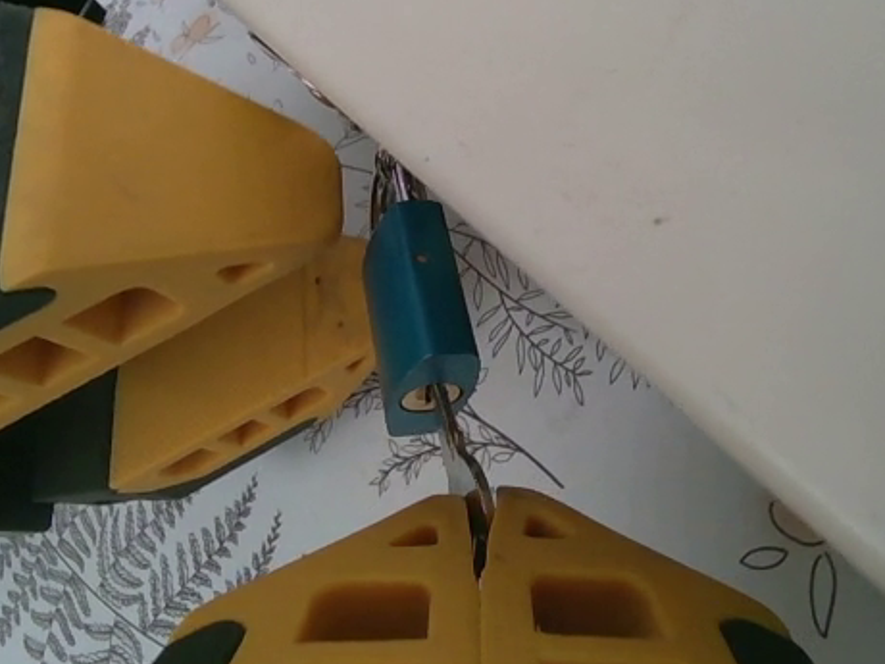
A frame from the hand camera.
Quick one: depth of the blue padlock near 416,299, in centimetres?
~9.6 cm
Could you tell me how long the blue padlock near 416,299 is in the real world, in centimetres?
~3.1 cm
